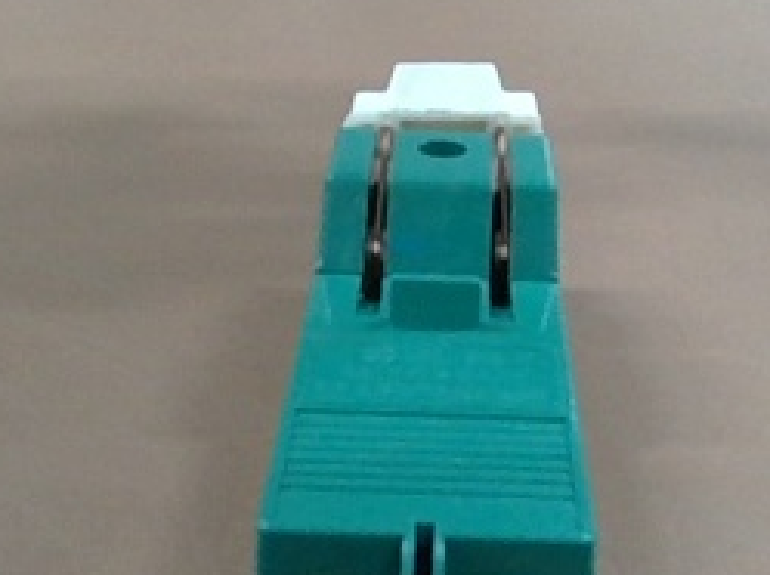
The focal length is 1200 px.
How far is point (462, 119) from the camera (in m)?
0.237
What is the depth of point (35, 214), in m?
0.305
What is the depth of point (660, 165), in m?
0.353
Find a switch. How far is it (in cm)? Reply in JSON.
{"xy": [431, 437], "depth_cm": 16.7}
